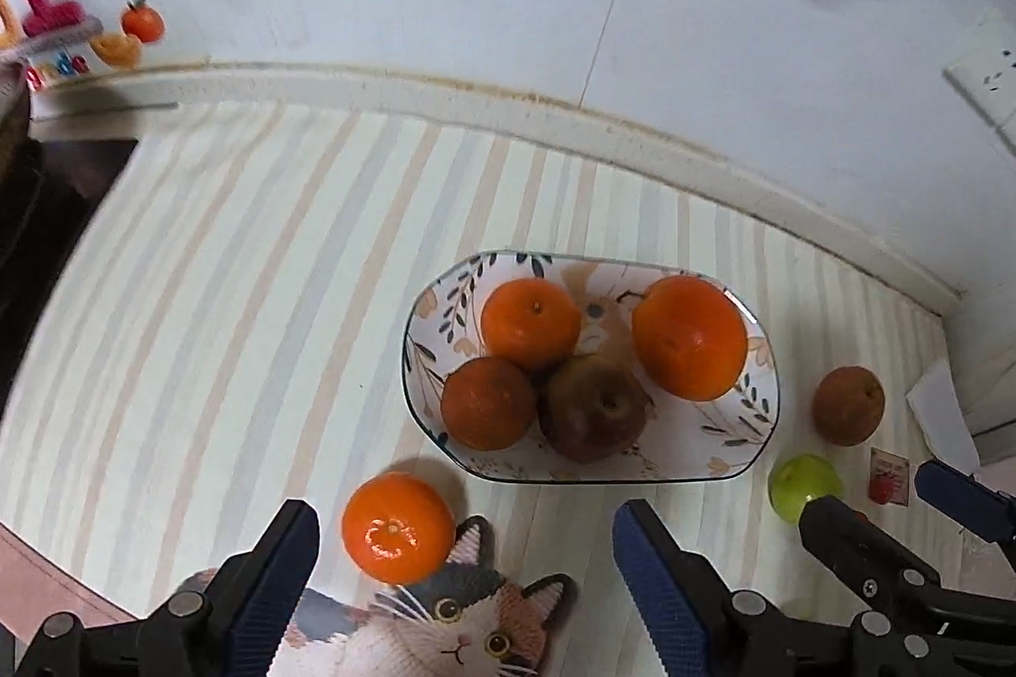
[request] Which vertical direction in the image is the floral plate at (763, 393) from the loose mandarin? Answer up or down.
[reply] up
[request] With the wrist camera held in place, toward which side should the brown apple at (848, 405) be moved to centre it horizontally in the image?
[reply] left
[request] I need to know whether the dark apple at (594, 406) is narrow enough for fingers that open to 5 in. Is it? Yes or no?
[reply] yes
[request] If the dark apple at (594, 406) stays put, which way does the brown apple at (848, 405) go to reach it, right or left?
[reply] left
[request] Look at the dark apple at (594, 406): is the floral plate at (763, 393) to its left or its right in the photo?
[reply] right
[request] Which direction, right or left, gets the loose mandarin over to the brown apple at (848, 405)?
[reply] right
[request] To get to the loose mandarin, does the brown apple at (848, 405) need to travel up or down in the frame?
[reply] down
